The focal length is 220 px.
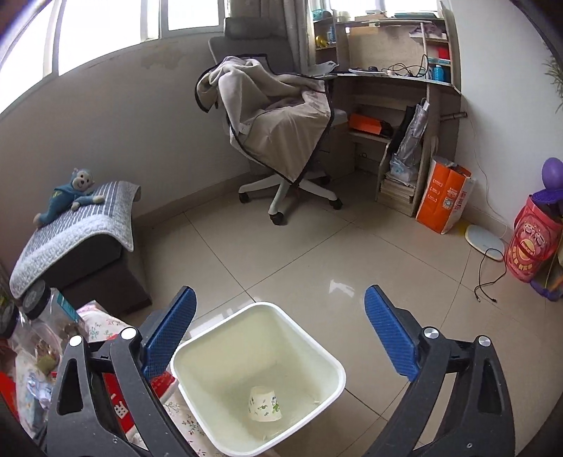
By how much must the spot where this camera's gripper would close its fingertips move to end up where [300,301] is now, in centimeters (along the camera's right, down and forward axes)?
(6.0, 19.5, 55.3)

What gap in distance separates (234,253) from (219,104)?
73.5 cm

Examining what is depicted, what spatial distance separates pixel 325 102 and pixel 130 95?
0.96 metres

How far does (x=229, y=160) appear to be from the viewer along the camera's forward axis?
1.29 metres

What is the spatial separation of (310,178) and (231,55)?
0.87m

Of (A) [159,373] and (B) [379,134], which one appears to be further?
(B) [379,134]

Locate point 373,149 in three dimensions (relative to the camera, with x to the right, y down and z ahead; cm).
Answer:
(65.9, -58.4, 139.7)

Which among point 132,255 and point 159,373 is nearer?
point 159,373

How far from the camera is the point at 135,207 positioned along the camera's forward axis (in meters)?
1.01

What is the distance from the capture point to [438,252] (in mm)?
777

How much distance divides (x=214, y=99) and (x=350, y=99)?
868 mm

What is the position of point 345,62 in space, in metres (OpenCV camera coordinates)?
(0.447, -1.178, 1.145)

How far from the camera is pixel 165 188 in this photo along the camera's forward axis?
1099 millimetres

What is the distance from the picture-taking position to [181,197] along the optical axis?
3.887 feet

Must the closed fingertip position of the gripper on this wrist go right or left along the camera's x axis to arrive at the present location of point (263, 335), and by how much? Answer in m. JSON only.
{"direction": "left", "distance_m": 0.038}

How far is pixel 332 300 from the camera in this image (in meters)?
0.67

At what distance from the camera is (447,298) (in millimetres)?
585

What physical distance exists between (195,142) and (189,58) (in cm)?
51.6

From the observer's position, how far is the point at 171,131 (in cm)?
97.8

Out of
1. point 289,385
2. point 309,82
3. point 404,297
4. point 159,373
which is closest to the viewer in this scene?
point 159,373

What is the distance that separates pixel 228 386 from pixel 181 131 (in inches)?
46.23

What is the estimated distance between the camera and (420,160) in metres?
0.83

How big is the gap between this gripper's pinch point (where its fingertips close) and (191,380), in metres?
0.32

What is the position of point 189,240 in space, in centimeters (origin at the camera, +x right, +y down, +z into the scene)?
(-45.0, 5.0, 98.8)

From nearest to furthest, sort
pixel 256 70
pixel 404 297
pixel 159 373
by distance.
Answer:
pixel 159 373 < pixel 404 297 < pixel 256 70

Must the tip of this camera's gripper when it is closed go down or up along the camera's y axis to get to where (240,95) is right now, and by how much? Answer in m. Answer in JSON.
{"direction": "up", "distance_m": 0.534}

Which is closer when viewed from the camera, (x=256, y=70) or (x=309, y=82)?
(x=256, y=70)
